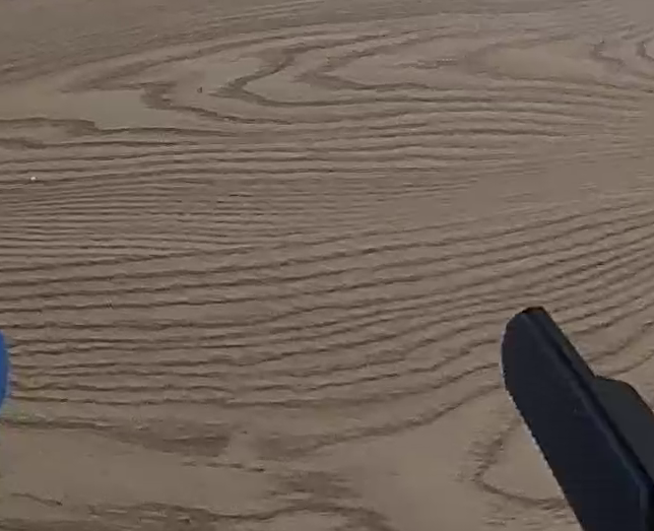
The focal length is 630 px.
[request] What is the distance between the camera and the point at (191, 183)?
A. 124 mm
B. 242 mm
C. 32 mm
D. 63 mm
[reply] B
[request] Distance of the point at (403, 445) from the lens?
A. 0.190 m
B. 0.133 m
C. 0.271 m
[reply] A
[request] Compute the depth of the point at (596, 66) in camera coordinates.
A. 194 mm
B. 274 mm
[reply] B
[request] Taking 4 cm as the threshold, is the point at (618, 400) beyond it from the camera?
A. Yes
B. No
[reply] A
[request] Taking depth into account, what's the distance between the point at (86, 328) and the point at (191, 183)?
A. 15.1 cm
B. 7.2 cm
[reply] B
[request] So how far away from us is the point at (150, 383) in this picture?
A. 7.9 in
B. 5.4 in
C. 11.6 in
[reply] A
